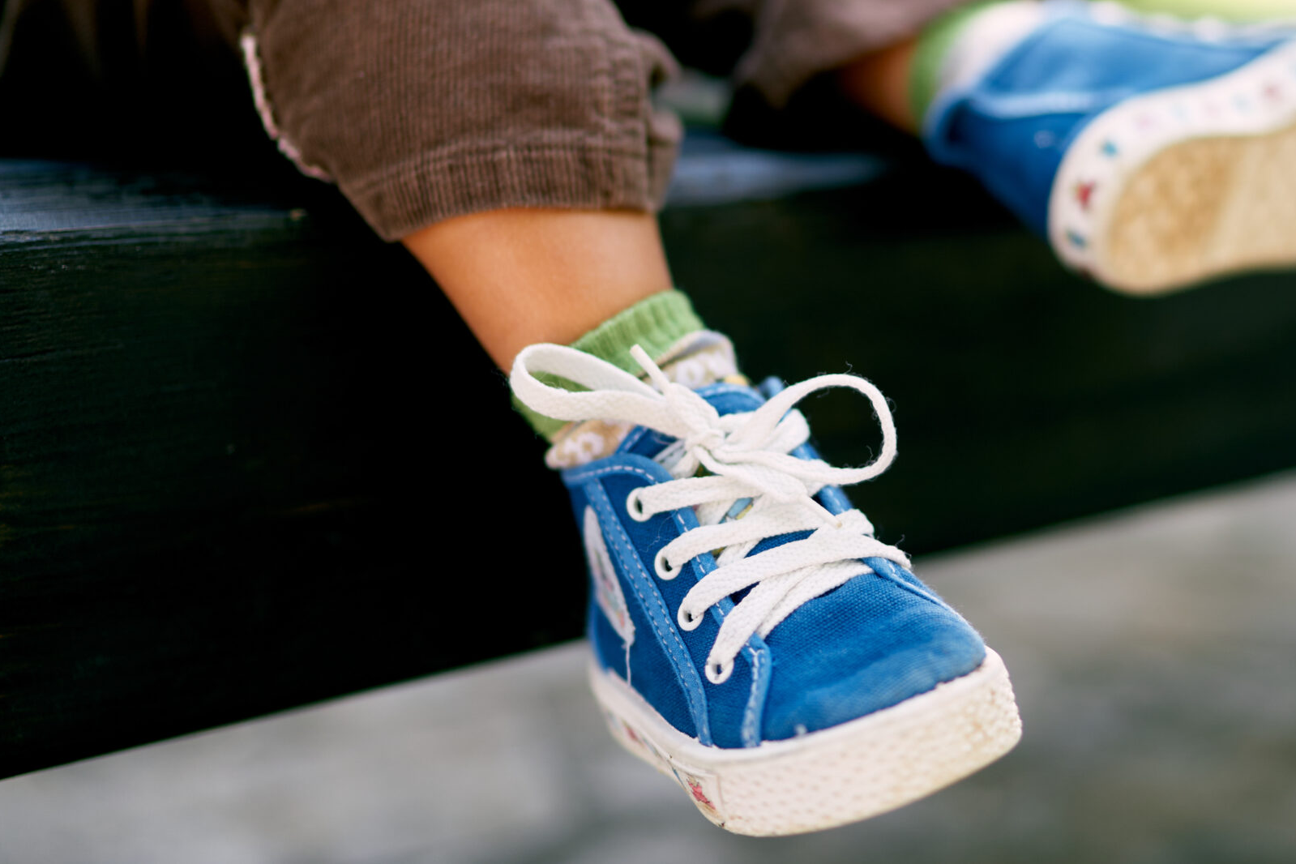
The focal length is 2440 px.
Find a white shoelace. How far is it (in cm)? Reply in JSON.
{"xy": [729, 487], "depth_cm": 43.6}
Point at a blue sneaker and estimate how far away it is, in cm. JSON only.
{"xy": [757, 603], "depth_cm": 42.0}
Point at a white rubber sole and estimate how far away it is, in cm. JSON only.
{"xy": [828, 757], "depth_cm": 40.4}
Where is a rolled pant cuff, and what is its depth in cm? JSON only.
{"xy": [515, 182], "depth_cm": 44.2}
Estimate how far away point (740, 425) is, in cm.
44.1
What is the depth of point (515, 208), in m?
0.45
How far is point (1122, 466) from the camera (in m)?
0.60
